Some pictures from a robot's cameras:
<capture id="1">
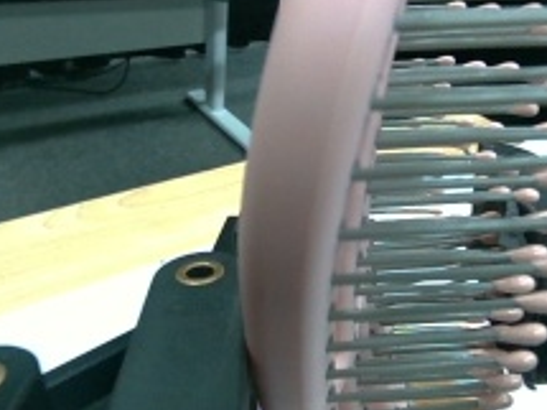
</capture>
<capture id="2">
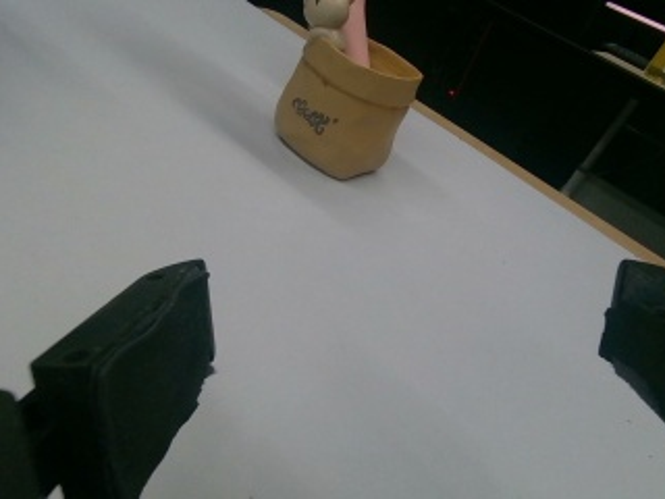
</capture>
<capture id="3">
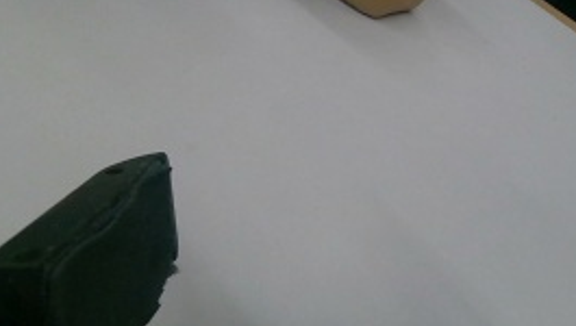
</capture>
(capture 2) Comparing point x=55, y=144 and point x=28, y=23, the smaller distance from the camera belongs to point x=55, y=144.
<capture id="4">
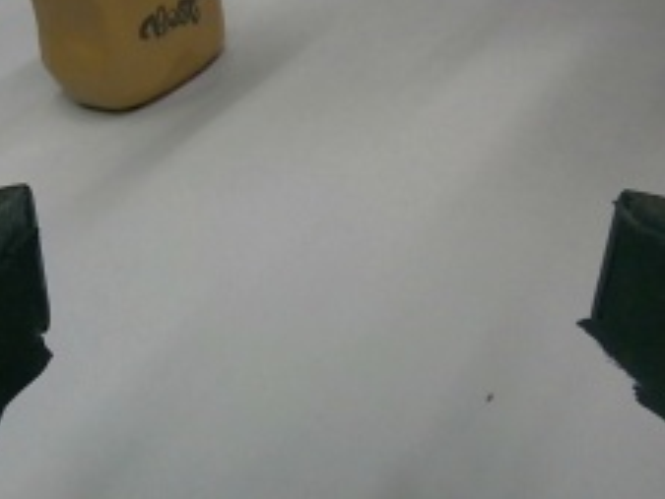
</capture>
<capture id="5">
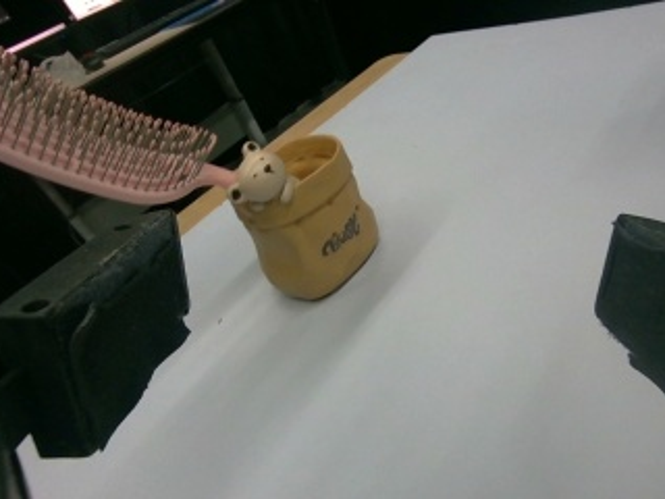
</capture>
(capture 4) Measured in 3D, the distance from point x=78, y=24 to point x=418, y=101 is 13.9 centimeters.
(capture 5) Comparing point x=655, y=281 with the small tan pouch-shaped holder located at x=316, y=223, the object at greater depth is the small tan pouch-shaped holder located at x=316, y=223.
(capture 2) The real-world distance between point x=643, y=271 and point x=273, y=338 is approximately 14.0 centimeters.
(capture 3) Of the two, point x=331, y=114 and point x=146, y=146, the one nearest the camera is point x=146, y=146.
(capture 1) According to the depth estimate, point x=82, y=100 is 194.1 centimeters from the camera.
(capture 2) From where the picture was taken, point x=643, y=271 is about 8.1 centimeters away.
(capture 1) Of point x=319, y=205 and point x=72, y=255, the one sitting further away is point x=72, y=255.
